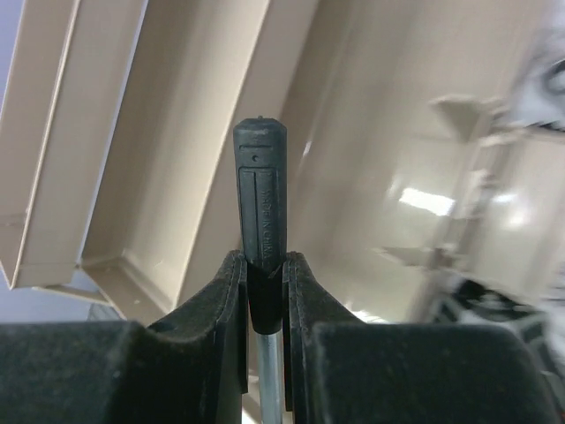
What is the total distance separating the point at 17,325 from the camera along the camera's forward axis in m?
0.03

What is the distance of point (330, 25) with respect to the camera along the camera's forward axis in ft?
1.19

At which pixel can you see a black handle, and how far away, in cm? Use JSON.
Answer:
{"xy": [260, 189], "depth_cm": 10.7}

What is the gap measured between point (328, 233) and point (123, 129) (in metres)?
0.23

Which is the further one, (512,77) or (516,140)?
(512,77)

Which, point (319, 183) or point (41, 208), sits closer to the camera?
point (41, 208)

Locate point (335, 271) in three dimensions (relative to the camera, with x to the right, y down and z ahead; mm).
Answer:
(52, 60, 359)

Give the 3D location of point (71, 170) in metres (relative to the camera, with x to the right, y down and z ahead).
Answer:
(-0.175, -0.036, 0.281)

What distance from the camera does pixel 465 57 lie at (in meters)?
0.30

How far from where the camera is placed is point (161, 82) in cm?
34.3

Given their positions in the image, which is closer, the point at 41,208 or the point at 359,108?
the point at 41,208

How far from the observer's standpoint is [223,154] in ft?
0.78

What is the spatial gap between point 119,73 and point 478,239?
29.3 centimetres

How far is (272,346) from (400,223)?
0.22m

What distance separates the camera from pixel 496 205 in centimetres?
19.3

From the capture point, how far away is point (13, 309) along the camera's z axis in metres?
0.60

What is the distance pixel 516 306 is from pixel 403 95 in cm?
20.7

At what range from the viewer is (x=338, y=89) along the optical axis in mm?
379
